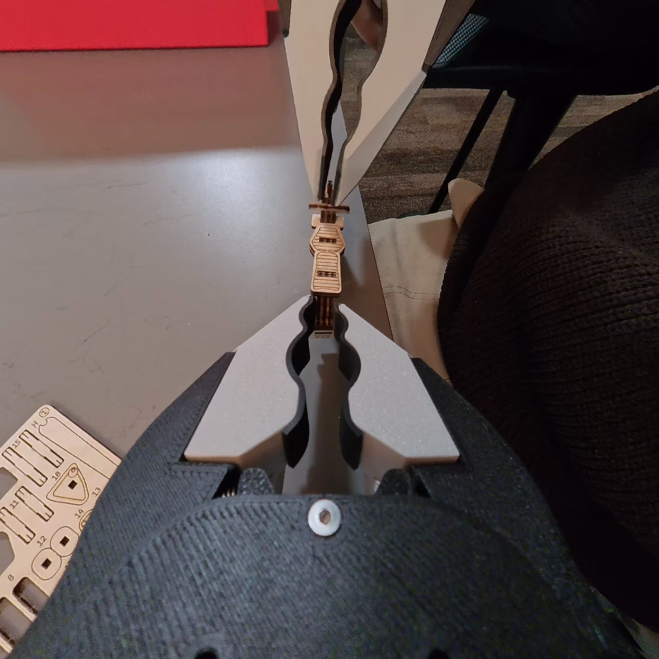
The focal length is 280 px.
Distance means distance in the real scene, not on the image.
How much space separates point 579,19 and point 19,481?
46.4 cm

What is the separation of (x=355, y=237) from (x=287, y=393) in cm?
14.7

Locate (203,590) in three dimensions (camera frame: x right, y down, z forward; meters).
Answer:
(-0.019, 0.040, 0.042)

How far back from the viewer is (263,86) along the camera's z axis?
250mm

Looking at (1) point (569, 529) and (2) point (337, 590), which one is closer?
(2) point (337, 590)

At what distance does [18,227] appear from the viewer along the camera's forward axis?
187 millimetres

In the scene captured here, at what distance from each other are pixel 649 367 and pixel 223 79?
1.192ft

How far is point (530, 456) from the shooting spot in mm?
177

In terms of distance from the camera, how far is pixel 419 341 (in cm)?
24.9

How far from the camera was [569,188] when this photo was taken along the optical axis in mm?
190

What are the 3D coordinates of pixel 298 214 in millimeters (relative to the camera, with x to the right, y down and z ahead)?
(-22, -84, 202)

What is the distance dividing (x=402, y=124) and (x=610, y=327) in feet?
5.08

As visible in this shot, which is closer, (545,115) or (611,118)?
(611,118)

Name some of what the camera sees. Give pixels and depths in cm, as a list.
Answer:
- wooden model (325, 264): 14.0 cm
- table (142, 249): 18.5 cm

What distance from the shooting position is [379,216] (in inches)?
43.92

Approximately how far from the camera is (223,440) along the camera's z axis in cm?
6.8

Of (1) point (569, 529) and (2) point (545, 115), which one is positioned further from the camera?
(2) point (545, 115)

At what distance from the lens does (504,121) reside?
136.6 centimetres
